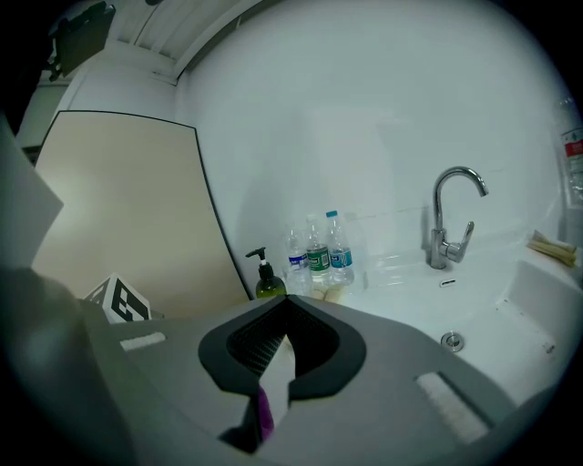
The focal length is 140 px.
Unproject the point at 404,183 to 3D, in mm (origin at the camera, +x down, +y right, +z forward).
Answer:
(-143, 343, 338)

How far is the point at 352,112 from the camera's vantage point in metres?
0.35

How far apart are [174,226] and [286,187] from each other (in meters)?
0.54

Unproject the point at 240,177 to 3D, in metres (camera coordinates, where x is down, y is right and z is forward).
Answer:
(-0.246, -0.242, 0.598)

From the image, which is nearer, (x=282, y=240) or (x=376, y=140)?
(x=376, y=140)

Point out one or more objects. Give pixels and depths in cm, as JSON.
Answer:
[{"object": "dispenser", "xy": [267, 282], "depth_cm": 24.9}]

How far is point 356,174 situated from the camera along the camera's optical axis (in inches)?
15.62

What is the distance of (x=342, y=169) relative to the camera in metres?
0.41

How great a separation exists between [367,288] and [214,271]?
2.125 ft

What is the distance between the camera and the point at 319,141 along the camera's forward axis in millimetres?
423

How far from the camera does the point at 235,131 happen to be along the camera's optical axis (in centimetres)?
56.7

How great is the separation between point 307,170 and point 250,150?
0.942 feet

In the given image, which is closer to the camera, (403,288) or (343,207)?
(403,288)

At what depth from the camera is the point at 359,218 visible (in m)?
0.42

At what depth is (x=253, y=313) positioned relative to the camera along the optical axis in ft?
0.26

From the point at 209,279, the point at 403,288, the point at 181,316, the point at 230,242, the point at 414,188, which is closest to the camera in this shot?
the point at 403,288

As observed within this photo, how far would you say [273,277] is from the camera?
25.7cm

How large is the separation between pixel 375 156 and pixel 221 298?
33.56 inches
